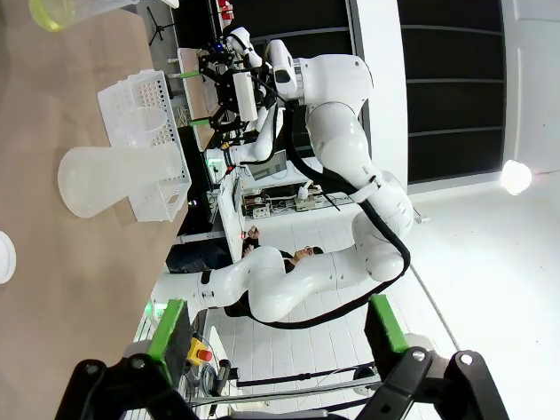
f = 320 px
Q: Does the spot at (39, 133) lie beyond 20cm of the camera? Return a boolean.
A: True
